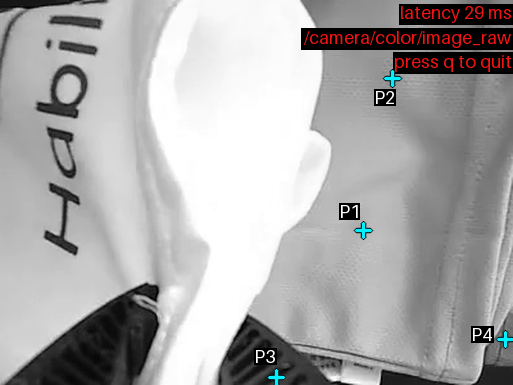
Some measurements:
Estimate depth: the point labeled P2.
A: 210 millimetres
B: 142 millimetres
A
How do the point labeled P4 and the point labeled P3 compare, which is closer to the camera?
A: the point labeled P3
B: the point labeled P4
A
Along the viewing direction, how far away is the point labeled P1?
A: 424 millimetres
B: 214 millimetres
B
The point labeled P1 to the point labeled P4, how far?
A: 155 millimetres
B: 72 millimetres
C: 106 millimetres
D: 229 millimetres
B
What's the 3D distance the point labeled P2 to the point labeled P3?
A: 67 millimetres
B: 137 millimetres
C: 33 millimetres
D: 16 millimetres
B
